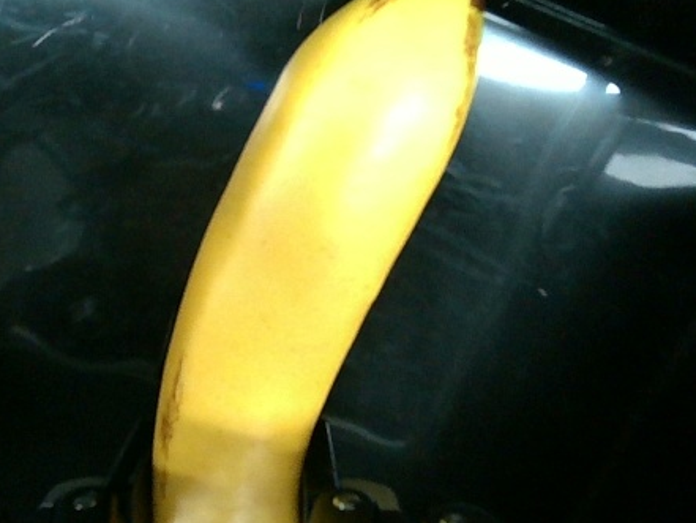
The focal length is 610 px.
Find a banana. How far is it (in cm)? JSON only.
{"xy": [352, 139], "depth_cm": 10.7}
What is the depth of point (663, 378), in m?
0.161
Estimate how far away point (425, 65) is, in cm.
10.5
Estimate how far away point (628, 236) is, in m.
0.151
